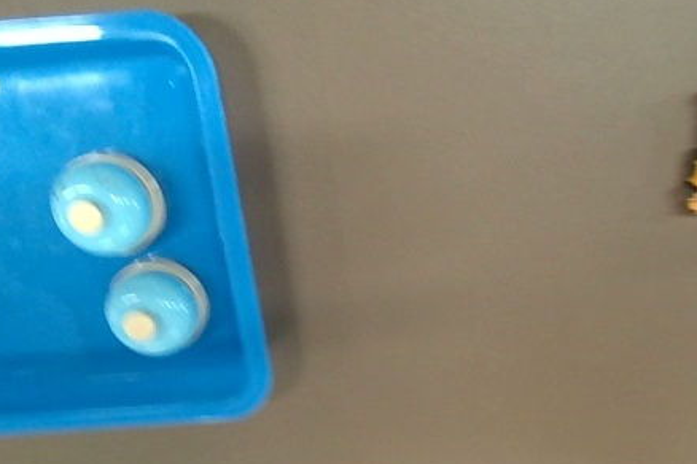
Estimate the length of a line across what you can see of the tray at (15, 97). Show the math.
Physical size ≈ 26.6 cm
Opposite edges: (63, 18), (91, 427)
Size in the image = √((91 − 63)² + (427 − 18)²) = 410 px
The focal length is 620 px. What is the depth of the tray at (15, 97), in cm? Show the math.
Distance from the camera = focal length × physical size ÷ size in the image = 620 × 26.6 ÷ 410 = 40.2 cm
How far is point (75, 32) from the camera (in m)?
0.337
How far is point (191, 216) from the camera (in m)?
0.410
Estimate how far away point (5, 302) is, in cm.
43.1
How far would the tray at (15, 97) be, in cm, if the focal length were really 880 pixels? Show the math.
Distance from the camera = focal length × physical size ÷ size in the image = 880 × 26.6 ÷ 410 = 57.1 cm
